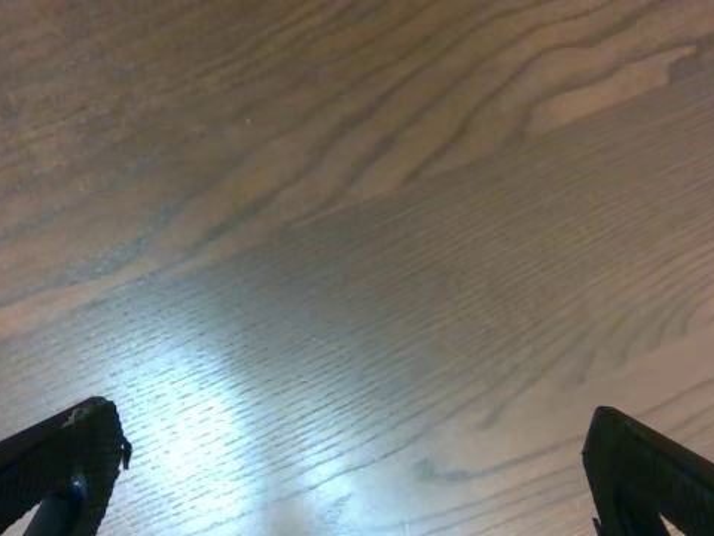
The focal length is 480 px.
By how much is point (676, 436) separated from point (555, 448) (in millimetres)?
106

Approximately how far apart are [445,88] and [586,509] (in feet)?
1.079

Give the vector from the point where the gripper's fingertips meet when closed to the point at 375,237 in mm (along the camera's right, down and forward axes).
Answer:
(13, -52, 182)

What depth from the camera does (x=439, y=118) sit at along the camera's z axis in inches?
10.56

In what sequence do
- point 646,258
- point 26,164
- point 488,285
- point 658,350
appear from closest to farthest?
point 26,164
point 488,285
point 646,258
point 658,350

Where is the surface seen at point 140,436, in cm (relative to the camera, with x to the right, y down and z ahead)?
(-12.4, 9.6, 27.2)

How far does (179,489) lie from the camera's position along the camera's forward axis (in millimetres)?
286

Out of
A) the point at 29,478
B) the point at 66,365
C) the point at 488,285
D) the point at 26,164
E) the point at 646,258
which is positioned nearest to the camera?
the point at 29,478

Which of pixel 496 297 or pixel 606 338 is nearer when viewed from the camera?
pixel 496 297

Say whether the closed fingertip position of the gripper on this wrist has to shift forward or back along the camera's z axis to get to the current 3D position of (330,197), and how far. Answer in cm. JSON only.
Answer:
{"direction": "forward", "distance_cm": 16.9}

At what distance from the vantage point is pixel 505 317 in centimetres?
31.2

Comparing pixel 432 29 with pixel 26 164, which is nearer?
pixel 26 164

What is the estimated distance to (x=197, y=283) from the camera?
0.258 m

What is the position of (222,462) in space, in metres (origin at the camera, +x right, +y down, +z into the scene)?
(-0.081, 0.117, 0.289)

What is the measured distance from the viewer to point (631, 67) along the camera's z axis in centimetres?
28.9

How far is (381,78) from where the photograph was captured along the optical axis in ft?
0.836

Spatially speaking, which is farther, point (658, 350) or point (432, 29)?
point (658, 350)

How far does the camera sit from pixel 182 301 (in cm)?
25.9

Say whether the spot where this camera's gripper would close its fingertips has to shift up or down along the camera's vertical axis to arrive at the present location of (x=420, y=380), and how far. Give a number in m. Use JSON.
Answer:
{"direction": "down", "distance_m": 0.037}

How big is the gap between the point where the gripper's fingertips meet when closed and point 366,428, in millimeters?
223

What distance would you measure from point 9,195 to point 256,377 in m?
0.156

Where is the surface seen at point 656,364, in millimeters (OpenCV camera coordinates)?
(218, 70, 353)

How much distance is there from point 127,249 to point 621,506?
0.235 m

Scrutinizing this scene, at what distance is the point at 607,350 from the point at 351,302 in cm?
19.1

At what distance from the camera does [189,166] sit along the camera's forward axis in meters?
0.242

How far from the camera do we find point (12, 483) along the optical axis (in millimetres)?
67

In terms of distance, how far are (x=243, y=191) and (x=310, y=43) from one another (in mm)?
82
